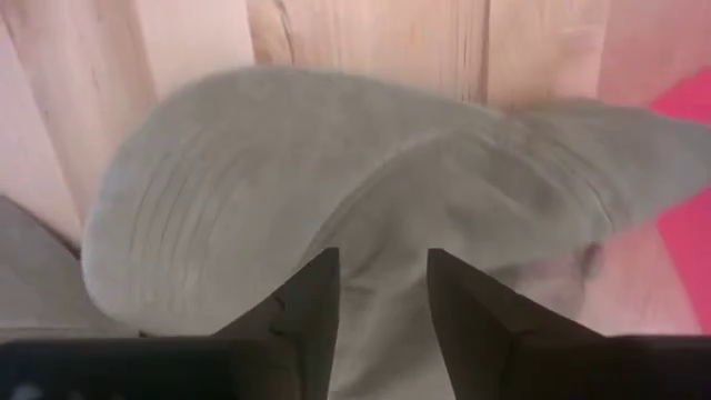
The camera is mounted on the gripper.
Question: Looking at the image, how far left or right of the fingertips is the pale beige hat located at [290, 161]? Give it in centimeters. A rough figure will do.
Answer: 4 cm left.

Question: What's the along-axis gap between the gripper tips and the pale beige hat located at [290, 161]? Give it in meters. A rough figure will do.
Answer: It's 0.04 m.

